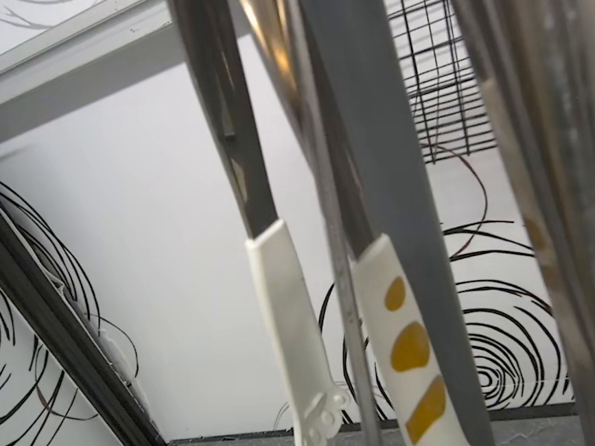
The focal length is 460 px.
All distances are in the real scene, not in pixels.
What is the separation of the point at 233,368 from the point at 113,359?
16.5 cm

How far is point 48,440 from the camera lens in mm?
517

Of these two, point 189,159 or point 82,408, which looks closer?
point 189,159

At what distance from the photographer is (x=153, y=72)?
409 mm

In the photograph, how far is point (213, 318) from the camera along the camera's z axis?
517mm

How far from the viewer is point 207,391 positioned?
1.860 feet

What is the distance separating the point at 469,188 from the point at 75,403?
1.631 feet

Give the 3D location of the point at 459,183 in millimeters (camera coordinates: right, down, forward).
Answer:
(137, -30, 377)

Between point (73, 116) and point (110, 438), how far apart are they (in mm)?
365

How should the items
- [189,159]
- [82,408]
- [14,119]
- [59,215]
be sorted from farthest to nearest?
[82,408] > [59,215] > [14,119] > [189,159]

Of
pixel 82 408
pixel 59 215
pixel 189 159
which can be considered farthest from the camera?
pixel 82 408

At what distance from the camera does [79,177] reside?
19.01 inches

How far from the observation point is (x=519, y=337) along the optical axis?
16.54 inches

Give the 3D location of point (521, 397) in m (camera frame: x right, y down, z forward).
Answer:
(0.231, 0.168, 0.441)

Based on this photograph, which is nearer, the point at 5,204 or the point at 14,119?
the point at 14,119

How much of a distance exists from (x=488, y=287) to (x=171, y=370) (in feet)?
1.26

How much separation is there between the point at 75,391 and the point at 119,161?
27.6 centimetres

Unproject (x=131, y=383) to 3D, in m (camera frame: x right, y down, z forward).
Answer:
(-0.210, 0.195, 0.602)

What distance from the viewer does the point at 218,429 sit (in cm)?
58.6

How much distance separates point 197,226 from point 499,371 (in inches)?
13.13

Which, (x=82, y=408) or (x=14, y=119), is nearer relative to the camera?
(x=14, y=119)

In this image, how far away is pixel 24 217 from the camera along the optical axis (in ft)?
1.74

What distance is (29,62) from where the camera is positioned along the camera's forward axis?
1.266 feet
